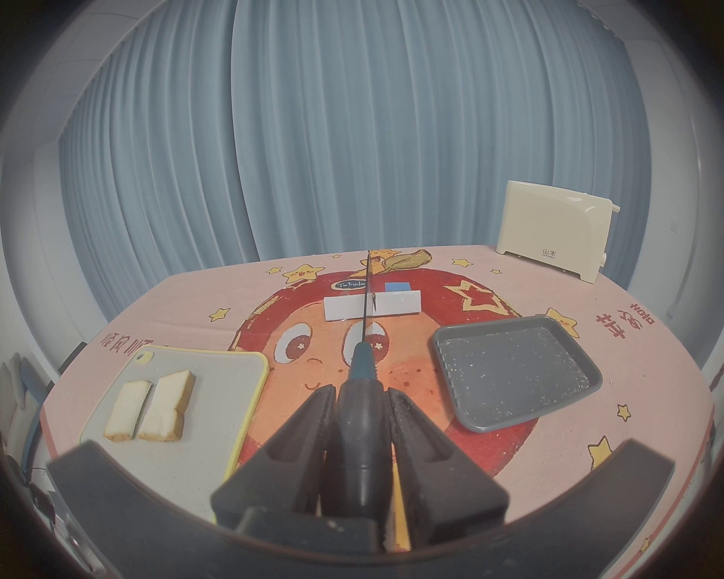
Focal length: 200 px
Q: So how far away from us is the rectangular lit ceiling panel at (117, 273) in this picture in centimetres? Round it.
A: not in this picture
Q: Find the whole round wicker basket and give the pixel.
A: not in this picture
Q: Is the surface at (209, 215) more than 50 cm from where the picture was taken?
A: yes
